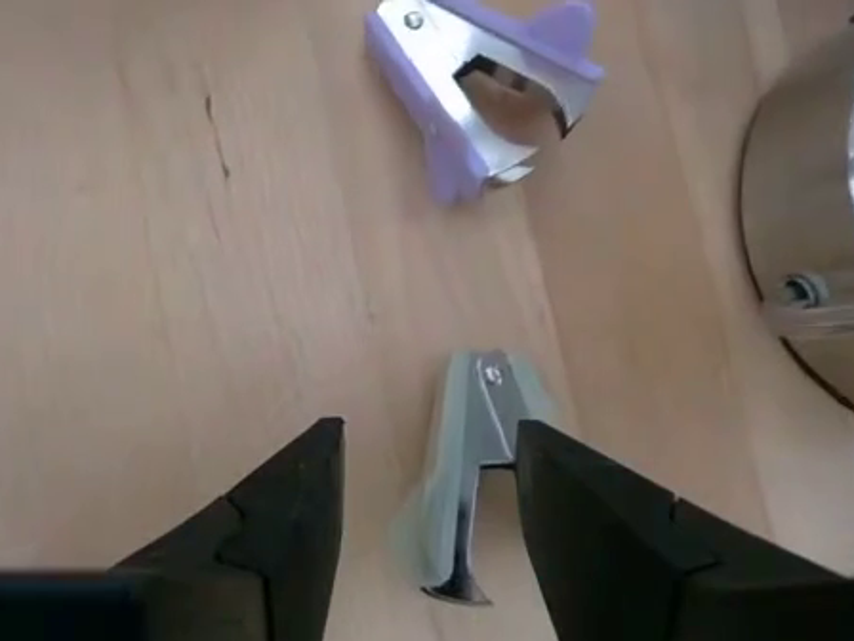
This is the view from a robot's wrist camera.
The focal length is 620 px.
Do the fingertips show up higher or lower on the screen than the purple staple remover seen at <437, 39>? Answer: lower
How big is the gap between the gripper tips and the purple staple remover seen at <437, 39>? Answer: 96 millimeters
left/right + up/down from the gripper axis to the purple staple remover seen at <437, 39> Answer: 4 millimeters to the right, 71 millimeters up
